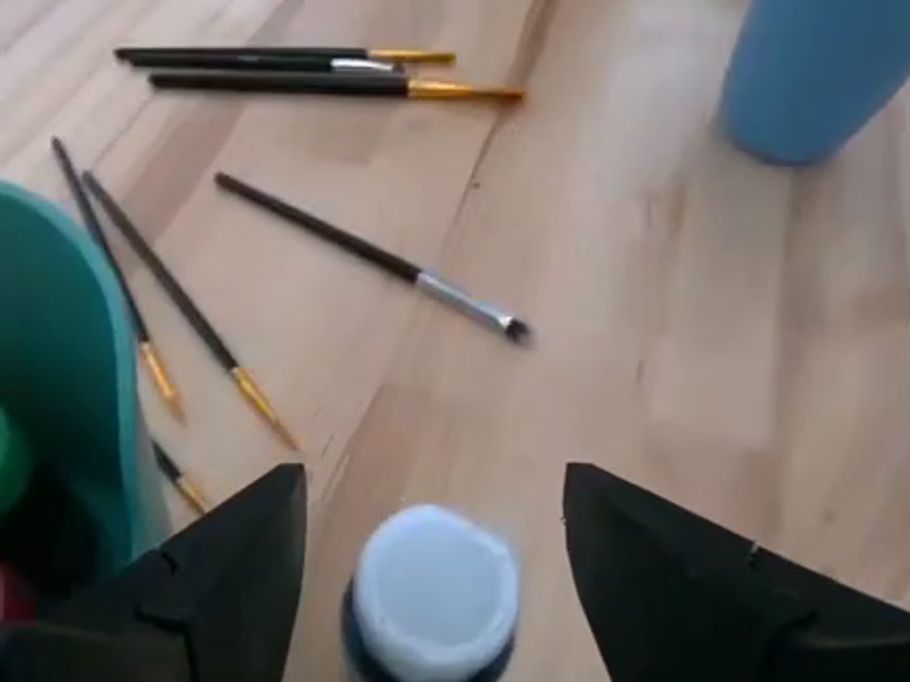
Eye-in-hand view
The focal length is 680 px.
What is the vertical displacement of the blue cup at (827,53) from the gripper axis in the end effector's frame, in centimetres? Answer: 8.7 centimeters up
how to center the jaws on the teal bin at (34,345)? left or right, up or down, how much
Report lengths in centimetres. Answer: 8.9 centimeters left and 1.0 centimeters up
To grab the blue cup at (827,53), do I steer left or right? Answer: right
